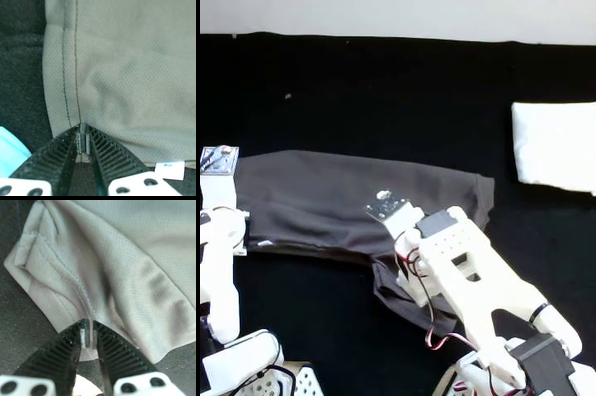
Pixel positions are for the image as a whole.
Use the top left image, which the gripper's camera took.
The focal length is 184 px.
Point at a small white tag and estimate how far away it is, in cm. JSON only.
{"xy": [169, 169], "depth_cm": 15.3}
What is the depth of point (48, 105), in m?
0.144
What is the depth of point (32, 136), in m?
0.140
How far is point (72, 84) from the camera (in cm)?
13.9
